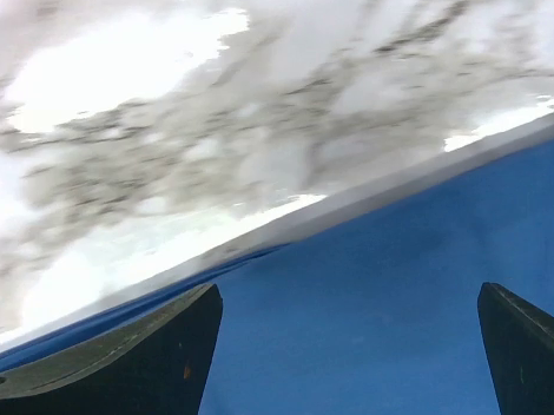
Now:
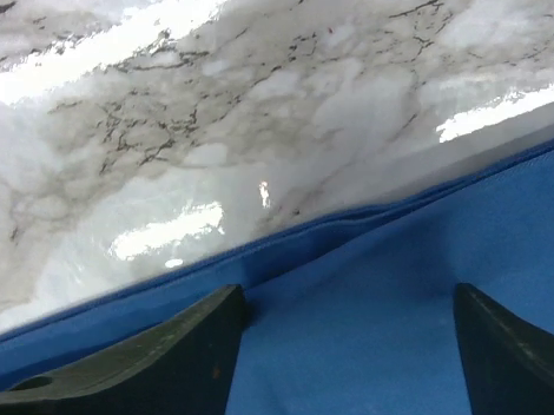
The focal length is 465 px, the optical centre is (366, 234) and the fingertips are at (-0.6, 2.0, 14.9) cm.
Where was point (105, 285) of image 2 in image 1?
[76, 313]
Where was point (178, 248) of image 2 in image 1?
[135, 281]
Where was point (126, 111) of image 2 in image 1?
[86, 174]
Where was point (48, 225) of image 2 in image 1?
[29, 265]
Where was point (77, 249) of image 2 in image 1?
[53, 284]
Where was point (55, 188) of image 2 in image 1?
[33, 234]
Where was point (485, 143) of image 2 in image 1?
[380, 187]
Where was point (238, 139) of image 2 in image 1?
[177, 192]
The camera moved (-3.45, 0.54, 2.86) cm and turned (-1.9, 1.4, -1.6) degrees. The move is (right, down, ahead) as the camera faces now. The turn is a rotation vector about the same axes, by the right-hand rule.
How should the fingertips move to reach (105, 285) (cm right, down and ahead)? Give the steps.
Match in image 1: (76, 313)
Lens distortion: small
Corrected for the turn = (76, 313) rotated by (1.9, -1.4, 1.6) degrees = (60, 290)
Disparity in x = 60 - 105 = -45 px
Pixels from centre = 60 - 366 = -306 px
Depth = (focal length · move right - pixels from centre · move ahead) / disparity = (465 · (-3.45) - (-306) · 2.86) / (-45) = (-1604.25 - (-875.16)) / (-45) = -729.09 / (-45) = 16.2 cm
Right of the camera = (x - centre x) · depth / focal length = (105 - 366) · 16.2 / 465 = -9.1 cm
Down from the camera = (y - centre y) · depth / focal length = (285 - 234) · 16.2 / 465 = 1.8 cm
From the fingertips = (right, down, depth) - fingertips = (-9.1, 1.8, 16.2) - (-0.6, 2.0, 14.9) = (-8.5, -0.2, 1.3) cm
Between the fingers? no
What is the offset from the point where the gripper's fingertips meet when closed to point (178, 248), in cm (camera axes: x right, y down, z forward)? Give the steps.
Match in image 1: (135, 281)
Lens distortion: small
Corrected for the turn = (135, 281) rotated by (1.9, -1.4, 1.6) degrees = (120, 259)
Disparity in x = 120 - 178 = -58 px
Pixels from centre = 120 - 366 = -246 px
Depth = (focal length · move right - pixels from centre · move ahead) / disparity = (465 · (-3.45) - (-246) · 2.86) / (-58) = (-1604.25 - (-703.56)) / (-58) = -900.69 / (-58) = 15.5 cm
Right of the camera = (x - centre x) · depth / focal length = (178 - 366) · 15.5 / 465 = -6.3 cm
Down from the camera = (y - centre y) · depth / focal length = (248 - 234) · 15.5 / 465 = 0.5 cm
From the fingertips = (right, down, depth) - fingertips = (-6.3, 0.5, 15.5) - (-0.6, 2.0, 14.9) = (-5.7, -1.5, 0.6) cm
Between the fingers? no
